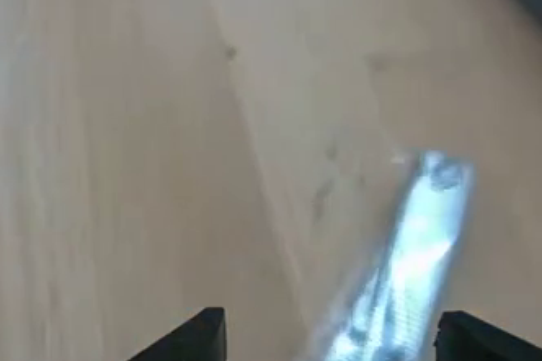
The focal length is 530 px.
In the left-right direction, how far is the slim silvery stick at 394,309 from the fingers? 1.8 cm to the right
